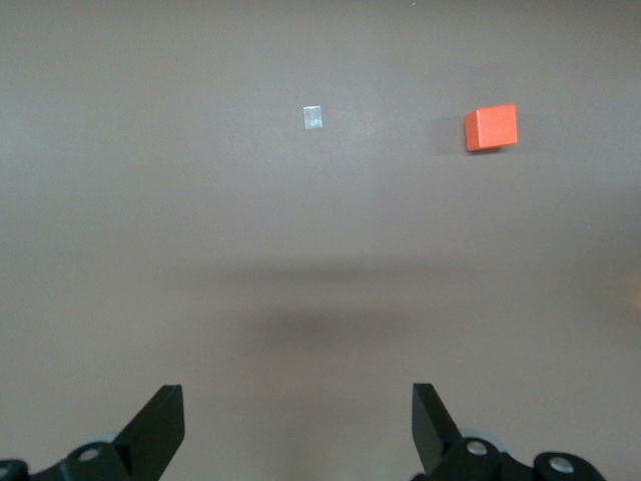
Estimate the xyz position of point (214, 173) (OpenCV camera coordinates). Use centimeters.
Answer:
(-15.3, -10.0, 54.7)

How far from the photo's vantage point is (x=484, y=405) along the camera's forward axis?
1.922 feet

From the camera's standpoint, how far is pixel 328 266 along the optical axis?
562 millimetres

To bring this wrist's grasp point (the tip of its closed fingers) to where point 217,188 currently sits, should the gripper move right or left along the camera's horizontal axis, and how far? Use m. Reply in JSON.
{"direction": "left", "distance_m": 0.139}

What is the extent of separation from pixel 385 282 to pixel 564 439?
37.4 cm

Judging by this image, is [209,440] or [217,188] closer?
[217,188]

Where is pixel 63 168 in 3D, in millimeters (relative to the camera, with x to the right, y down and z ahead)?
(-372, -109, 551)

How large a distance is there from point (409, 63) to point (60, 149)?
0.502m

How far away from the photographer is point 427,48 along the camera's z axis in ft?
1.690

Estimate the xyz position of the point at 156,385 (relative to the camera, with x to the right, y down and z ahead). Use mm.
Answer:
(-258, 217, 596)

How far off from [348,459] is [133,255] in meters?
0.453

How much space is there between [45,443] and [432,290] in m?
0.655

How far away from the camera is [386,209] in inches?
21.57

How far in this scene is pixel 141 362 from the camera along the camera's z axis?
0.591 meters

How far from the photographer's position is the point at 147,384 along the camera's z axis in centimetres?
59.6

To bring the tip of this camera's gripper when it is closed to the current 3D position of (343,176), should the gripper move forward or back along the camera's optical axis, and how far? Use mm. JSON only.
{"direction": "forward", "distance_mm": 379}

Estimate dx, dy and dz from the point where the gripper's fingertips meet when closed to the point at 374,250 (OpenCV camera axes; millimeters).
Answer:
(83, -55, 392)

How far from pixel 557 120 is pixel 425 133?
0.180m

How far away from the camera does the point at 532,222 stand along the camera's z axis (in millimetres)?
545

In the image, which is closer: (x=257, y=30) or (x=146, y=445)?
(x=146, y=445)

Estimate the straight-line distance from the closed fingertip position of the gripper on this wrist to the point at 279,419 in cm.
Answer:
48.5

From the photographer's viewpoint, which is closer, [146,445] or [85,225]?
[146,445]

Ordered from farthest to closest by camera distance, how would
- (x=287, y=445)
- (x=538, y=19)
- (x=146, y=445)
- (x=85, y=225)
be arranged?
(x=287, y=445), (x=85, y=225), (x=538, y=19), (x=146, y=445)

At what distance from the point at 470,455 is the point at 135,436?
3.74 inches

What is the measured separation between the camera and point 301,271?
56.4 centimetres

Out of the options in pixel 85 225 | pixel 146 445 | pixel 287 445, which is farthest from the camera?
pixel 287 445

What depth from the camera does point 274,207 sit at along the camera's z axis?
21.71 inches
